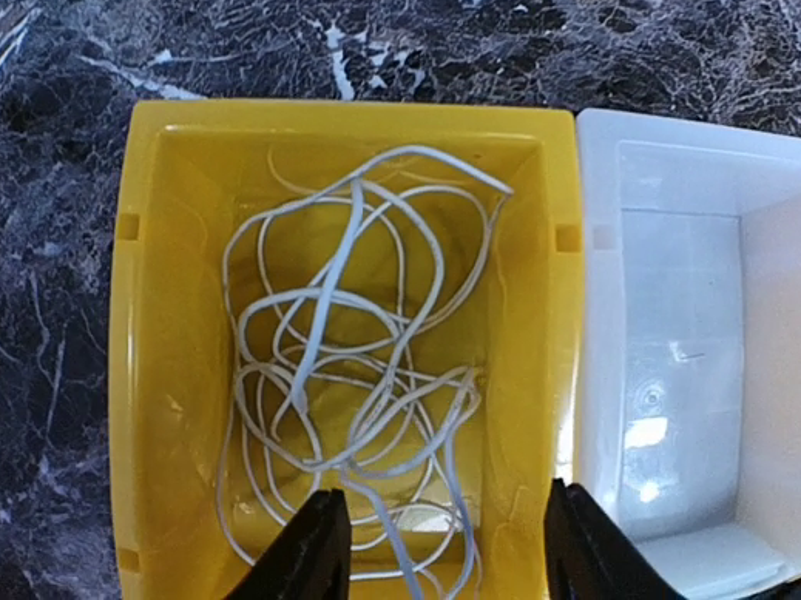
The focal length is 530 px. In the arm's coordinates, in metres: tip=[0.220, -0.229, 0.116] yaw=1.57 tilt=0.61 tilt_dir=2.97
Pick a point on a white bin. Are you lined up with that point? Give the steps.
White bin: pixel (732, 406)
Spot straight below the gripper: (416, 424)
Gap right in the picture ≈ 0.140 m
Gap up in the picture ≈ -0.006 m (as if seen from straight overhead; perspective puts the point's pixel above the landing spot)
Picture right, in the arm's axes = (cos(yaw), sin(yaw)) = (cos(1.57), sin(1.57)) = (0.001, 1.000)
Picture up, in the arm's axes = (-sin(yaw), cos(yaw)) = (-1.000, 0.001)
Move = gap right · picture right + gap up · picture up = 0.140 · (0.001, 1.000) + (-0.006) · (-1.000, 0.001) = (0.006, 0.140) m
Target = tip + move = (0.220, -0.229) + (0.006, 0.140) = (0.226, -0.089) m
Length of the move = √(0.006² + 0.140²) = 0.140 m
Lined up (within 0.02 m)? 0.140 ≥ 0.02, so no
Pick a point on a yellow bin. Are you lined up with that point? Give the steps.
Yellow bin: pixel (199, 161)
Spot straight below the gripper: (416, 424)
Gap right in the picture ≈ -0.065 m
Gap up in the picture ≈ 0.084 m
Picture right, in the arm's axes = (cos(yaw), sin(yaw)) = (cos(1.57), sin(1.57)) = (0.001, 1.000)
Picture up, in the arm's axes = (-sin(yaw), cos(yaw)) = (-1.000, 0.001)
Move = gap right · picture right + gap up · picture up = -0.065 · (0.001, 1.000) + 0.084 · (-1.000, 0.001) = (-0.084, -0.065) m
Target = tip + move = (0.220, -0.229) + (-0.084, -0.065) = (0.136, -0.294) m
Length of the move = √((-0.084)² + (-0.065)²) = 0.106 m
Lined up (within 0.02 m)? 0.106 ≥ 0.02, so no
